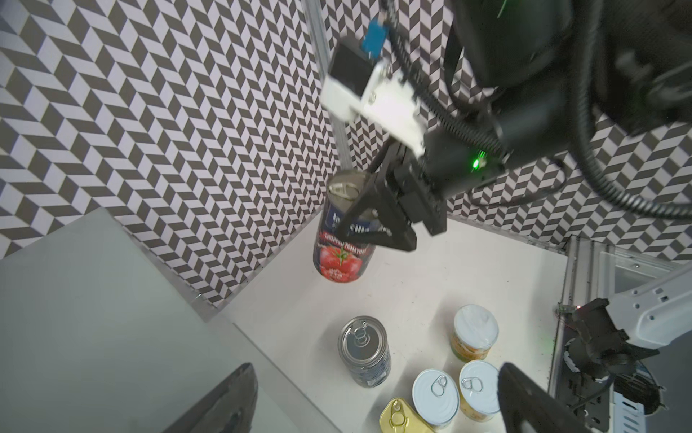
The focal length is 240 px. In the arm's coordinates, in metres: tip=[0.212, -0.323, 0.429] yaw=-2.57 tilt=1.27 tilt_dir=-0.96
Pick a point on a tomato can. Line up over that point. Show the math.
Tomato can: at (363, 349)
Where the gripper would land: below the image
Error right in the image: about -0.056 m
Error up in the image: about 0.137 m
Image right, in the arm's axes = (cos(yaw), sin(yaw)) = (cos(-2.57), sin(-2.57)) = (-0.841, -0.541)
Image up, in the arm's axes = (-sin(yaw), cos(yaw)) = (0.541, -0.841)
Move = error right * image right + error up * image up = -0.056 * (-0.841, -0.541) + 0.137 * (0.541, -0.841) = (0.121, -0.085) m
Target = tip + move = (0.212, -0.323) + (0.121, -0.085) = (0.333, -0.408) m
Length of the move = sqrt(0.121^2 + (-0.085)^2) = 0.148 m
Lined up before the move (within 0.02 m)? 0.148 >= 0.02, so no
